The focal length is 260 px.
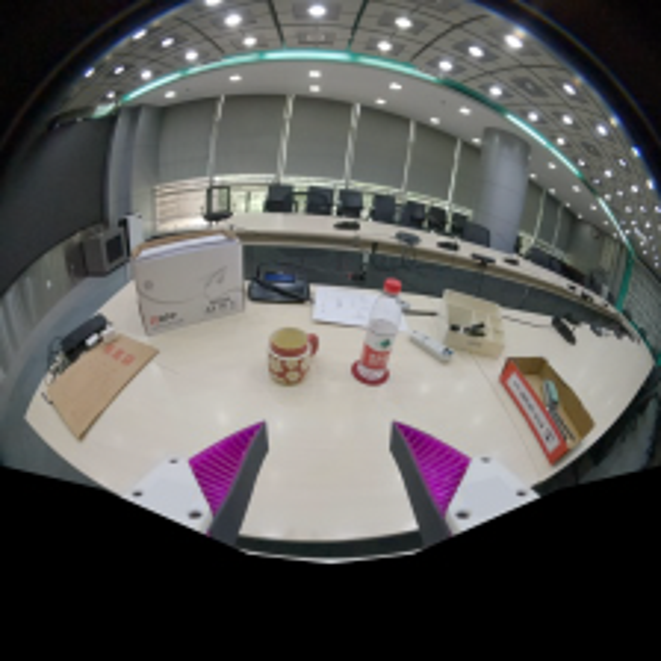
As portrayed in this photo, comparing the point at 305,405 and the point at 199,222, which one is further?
the point at 199,222

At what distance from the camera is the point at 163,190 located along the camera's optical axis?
3797 mm

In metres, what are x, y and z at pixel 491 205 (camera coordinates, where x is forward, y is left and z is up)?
(3.443, -2.766, 2.156)

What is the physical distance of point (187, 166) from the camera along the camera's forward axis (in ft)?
12.143

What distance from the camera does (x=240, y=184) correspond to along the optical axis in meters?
4.292

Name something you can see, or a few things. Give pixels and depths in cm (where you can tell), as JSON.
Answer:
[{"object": "patterned mug", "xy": [290, 355], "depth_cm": 49.2}, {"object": "pale conference table", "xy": [326, 444], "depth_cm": 41.9}, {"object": "red packet", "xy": [544, 399]}, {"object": "red label", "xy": [376, 358], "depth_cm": 52.9}, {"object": "white box", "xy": [190, 281], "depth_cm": 60.0}]

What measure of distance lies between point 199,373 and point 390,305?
43.5 cm

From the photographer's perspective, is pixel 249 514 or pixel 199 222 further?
pixel 199 222

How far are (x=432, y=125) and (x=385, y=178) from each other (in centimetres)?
188.7

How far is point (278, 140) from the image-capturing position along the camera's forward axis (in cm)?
394.0

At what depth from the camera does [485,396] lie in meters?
0.551

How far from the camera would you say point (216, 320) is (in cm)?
70.0

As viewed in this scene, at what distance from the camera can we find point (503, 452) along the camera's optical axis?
15.87 inches

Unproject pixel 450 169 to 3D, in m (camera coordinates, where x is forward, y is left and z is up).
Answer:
(4.858, -2.856, 3.863)

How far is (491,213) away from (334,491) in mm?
4772

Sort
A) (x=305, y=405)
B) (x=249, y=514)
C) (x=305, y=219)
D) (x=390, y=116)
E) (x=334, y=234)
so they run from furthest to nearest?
(x=390, y=116)
(x=305, y=219)
(x=334, y=234)
(x=305, y=405)
(x=249, y=514)

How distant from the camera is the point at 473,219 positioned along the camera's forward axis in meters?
3.972

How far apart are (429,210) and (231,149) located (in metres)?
4.451
